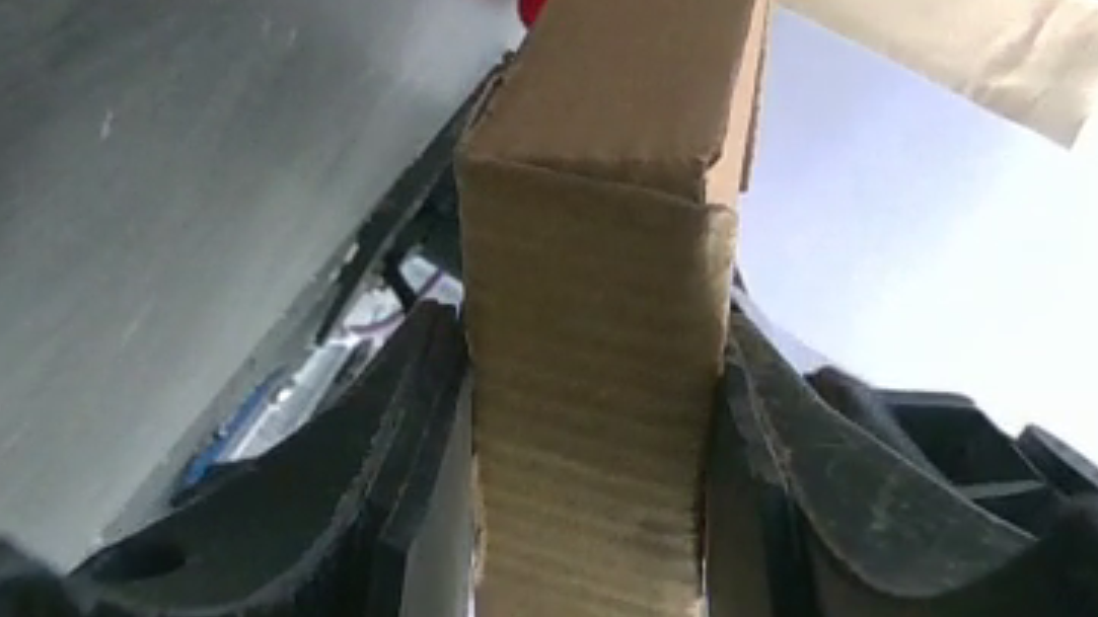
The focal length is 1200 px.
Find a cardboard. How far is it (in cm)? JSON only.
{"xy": [603, 159], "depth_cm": 11.5}
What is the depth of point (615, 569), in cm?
13.9
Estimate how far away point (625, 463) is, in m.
0.13
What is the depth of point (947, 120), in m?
0.78
